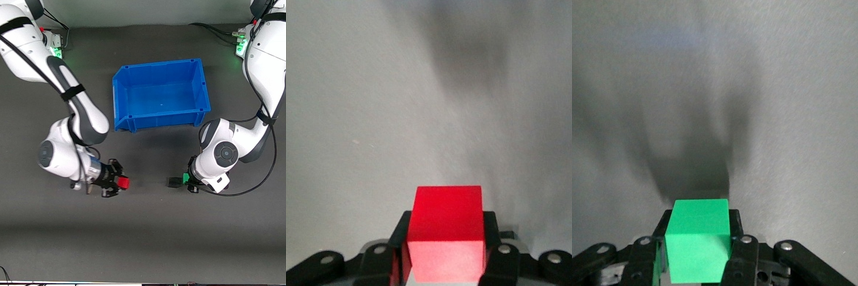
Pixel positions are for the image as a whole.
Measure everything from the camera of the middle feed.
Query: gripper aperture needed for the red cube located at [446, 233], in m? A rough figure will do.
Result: Approximately 0.04 m.
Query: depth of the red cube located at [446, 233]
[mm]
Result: About 129 mm.
